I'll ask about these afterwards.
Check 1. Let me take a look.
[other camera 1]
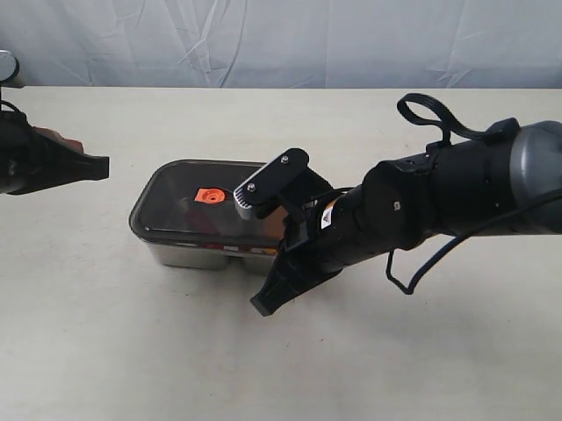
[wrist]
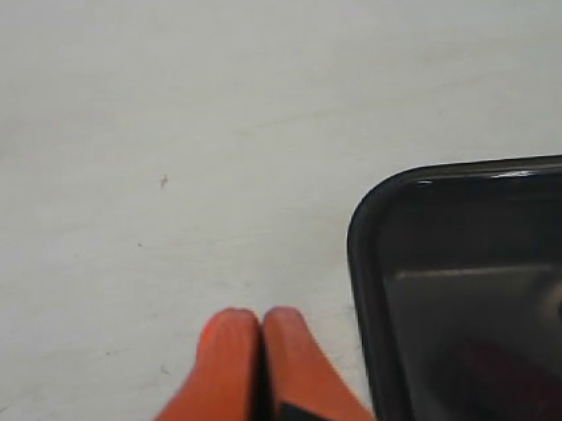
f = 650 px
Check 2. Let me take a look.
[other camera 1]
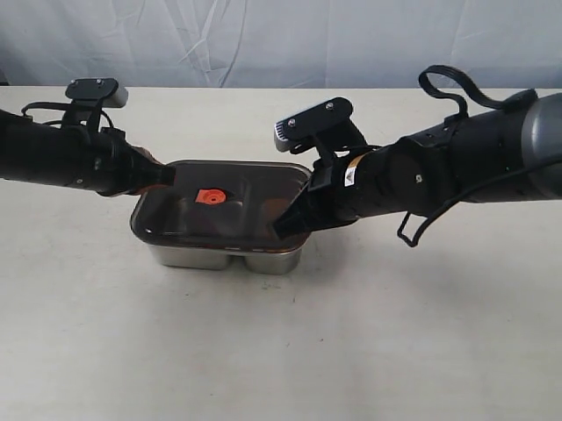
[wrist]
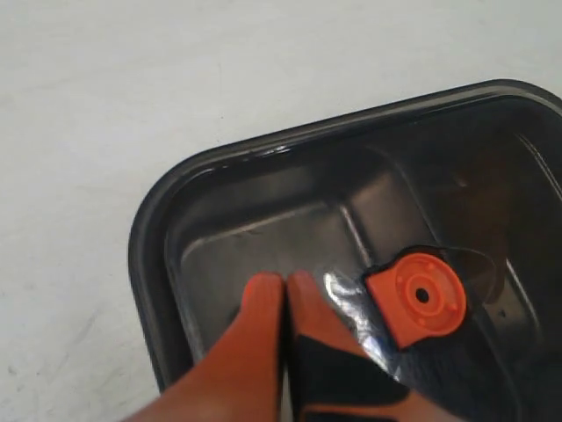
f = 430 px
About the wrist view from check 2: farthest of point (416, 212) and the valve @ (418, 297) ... Point (416, 212)
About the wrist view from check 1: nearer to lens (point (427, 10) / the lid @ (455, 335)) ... The lid @ (455, 335)
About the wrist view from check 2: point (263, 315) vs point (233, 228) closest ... Point (263, 315)
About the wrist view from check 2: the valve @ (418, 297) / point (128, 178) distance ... 142 mm
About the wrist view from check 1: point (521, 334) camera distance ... 308 mm
